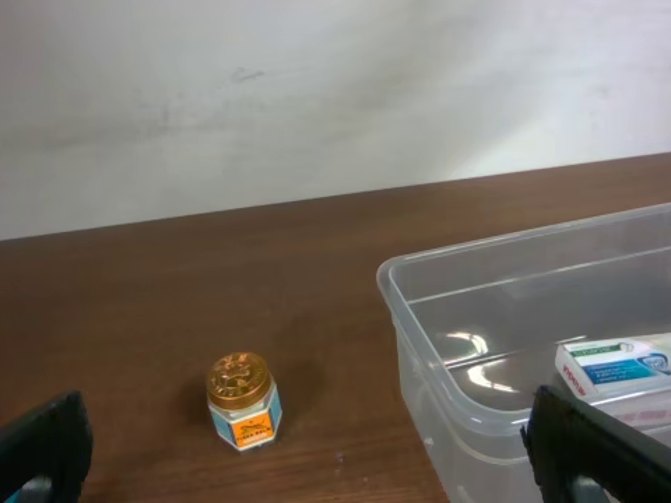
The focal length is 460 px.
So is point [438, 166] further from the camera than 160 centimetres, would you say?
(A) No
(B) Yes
(A) No
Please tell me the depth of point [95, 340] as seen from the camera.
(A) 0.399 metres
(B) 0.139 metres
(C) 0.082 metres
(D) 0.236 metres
(A) 0.399 metres
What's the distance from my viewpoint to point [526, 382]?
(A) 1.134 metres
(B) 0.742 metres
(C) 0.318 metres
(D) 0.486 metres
(C) 0.318 metres
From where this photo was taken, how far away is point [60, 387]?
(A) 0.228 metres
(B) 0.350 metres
(B) 0.350 metres
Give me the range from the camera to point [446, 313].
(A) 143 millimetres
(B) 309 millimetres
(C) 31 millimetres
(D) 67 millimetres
(B) 309 millimetres
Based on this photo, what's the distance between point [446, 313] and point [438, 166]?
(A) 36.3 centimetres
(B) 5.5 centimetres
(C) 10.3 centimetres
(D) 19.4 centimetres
(A) 36.3 centimetres
